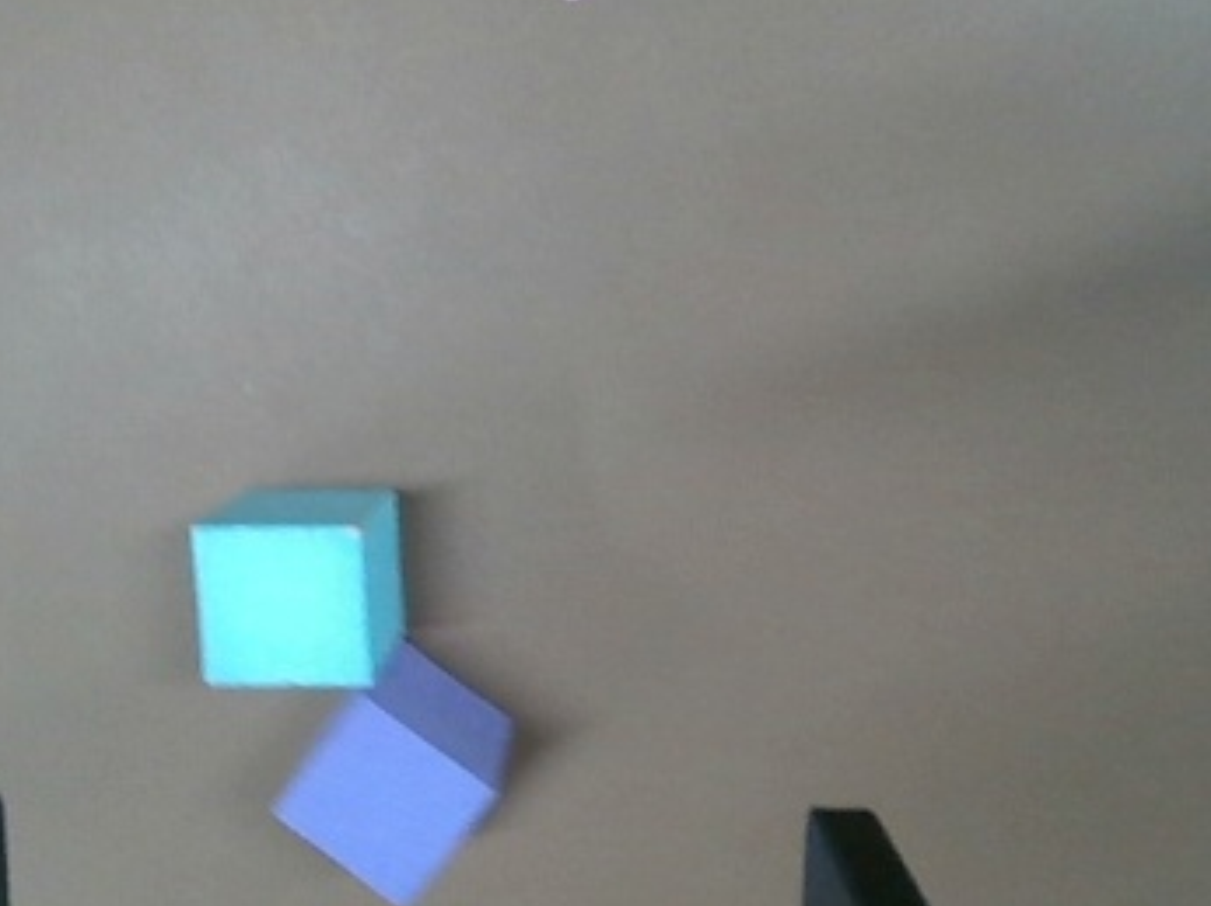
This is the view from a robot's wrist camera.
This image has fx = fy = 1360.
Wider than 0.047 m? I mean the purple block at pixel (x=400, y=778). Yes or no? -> Yes
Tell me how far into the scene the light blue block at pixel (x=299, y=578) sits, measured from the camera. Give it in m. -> Around 0.481 m
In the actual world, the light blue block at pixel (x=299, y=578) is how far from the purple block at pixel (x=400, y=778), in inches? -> Around 3.2 in
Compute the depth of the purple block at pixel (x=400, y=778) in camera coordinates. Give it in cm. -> Around 48.5 cm
